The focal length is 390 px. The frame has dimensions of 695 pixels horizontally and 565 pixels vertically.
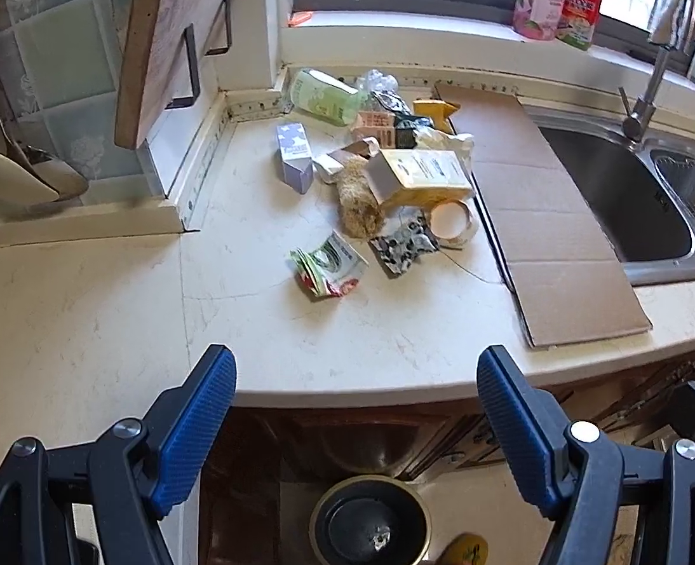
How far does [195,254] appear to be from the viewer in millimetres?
394

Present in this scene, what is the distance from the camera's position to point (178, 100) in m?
0.33

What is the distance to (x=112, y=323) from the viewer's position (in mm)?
339

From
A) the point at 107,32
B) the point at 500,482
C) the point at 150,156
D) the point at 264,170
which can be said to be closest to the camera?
the point at 107,32

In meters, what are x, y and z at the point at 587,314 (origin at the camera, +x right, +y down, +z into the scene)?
(0.242, 0.037, 0.344)

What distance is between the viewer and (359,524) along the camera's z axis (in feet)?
2.81

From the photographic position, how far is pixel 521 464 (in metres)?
0.08

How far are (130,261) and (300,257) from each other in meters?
0.20

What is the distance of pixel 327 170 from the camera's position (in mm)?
443

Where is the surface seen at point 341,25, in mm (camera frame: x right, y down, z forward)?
(-11, -430, 560)

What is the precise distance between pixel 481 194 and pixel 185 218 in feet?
1.14

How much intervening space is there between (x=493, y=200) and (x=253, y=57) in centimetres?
40.1

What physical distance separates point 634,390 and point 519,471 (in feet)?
2.14

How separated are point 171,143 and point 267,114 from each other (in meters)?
0.22

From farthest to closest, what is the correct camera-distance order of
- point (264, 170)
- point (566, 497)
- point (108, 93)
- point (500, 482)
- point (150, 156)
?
1. point (500, 482)
2. point (264, 170)
3. point (150, 156)
4. point (108, 93)
5. point (566, 497)

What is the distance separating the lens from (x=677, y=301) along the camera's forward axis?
0.36 metres

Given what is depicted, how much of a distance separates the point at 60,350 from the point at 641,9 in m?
1.31

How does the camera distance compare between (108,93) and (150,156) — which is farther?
(150,156)

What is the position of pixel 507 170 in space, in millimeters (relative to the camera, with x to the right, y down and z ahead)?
(215, -147, 482)

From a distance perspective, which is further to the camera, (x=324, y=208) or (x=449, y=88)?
(x=449, y=88)

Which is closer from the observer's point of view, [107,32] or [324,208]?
[107,32]

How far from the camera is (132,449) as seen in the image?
0.07 m

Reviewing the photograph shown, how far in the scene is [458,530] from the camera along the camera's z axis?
83.6 centimetres
